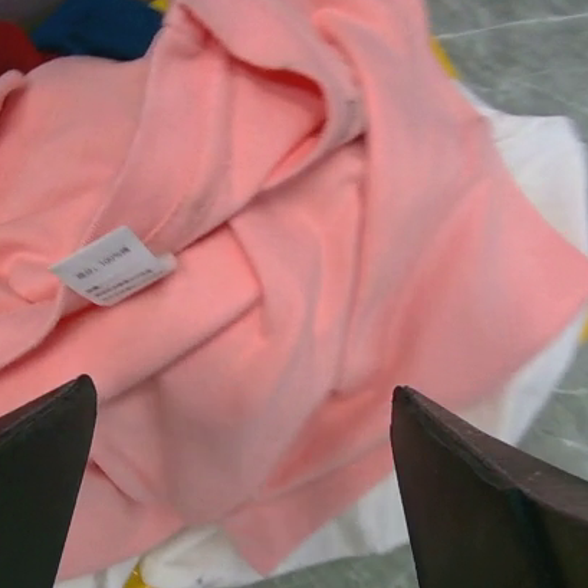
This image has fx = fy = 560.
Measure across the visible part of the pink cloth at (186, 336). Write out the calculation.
Real size: about 22.3 cm
Edges: (74, 58), (277, 561)
Size in pixels = sqrt((277 - 74)^2 + (561 - 58)^2) = 542 px
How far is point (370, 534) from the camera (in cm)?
25.2
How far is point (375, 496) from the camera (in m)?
0.248
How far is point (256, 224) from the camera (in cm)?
18.1
